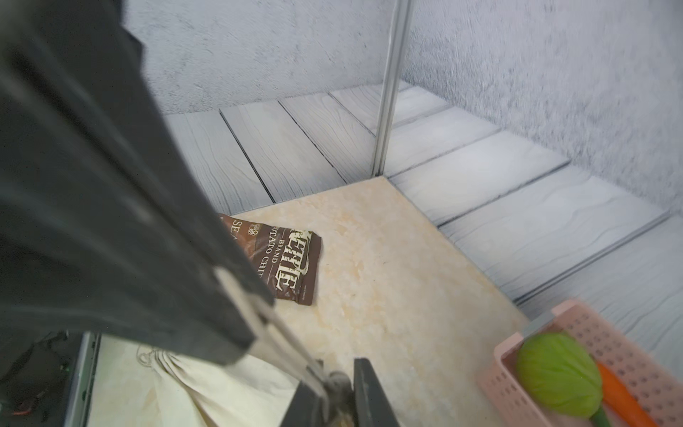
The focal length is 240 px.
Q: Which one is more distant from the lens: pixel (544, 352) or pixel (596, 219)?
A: pixel (596, 219)
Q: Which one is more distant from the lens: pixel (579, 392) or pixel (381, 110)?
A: pixel (381, 110)
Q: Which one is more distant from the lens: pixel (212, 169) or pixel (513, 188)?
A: pixel (212, 169)
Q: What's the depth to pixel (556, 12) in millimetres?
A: about 477 millimeters
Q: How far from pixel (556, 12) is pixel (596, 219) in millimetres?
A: about 388 millimeters
